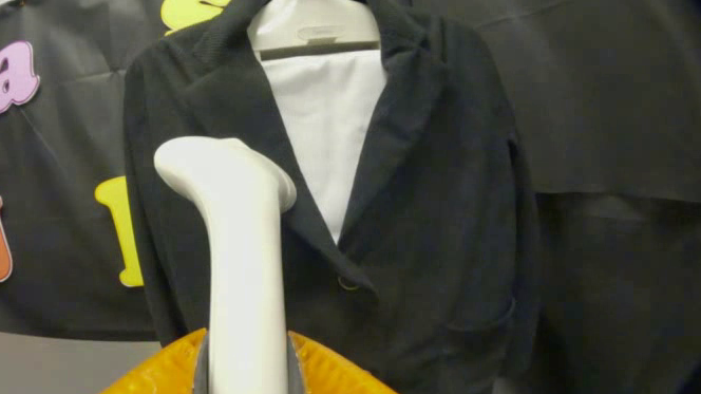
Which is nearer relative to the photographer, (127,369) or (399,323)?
(399,323)

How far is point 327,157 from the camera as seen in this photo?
0.977ft

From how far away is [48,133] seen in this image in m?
0.553

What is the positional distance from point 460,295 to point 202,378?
28.9 centimetres

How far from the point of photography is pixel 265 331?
112 millimetres

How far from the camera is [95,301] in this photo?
0.659 meters

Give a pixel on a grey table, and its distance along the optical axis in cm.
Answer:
[24, 376], 25.9 cm

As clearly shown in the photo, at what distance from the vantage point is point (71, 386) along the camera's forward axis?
28.5 cm

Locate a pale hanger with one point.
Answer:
(310, 17)

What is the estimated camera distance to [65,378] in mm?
296

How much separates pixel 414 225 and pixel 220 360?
9.32 inches

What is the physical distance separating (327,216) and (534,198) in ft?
0.840

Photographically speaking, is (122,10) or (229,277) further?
(122,10)

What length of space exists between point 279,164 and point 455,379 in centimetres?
33.3

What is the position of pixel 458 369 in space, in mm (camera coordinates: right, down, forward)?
(139, 216, 325)

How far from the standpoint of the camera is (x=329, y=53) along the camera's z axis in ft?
0.997

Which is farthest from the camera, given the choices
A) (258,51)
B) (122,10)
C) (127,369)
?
(122,10)

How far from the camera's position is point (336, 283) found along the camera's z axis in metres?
0.294

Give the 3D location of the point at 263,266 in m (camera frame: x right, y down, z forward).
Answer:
(-0.033, 0.032, 0.129)

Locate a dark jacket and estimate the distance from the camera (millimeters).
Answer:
(413, 235), 311 millimeters
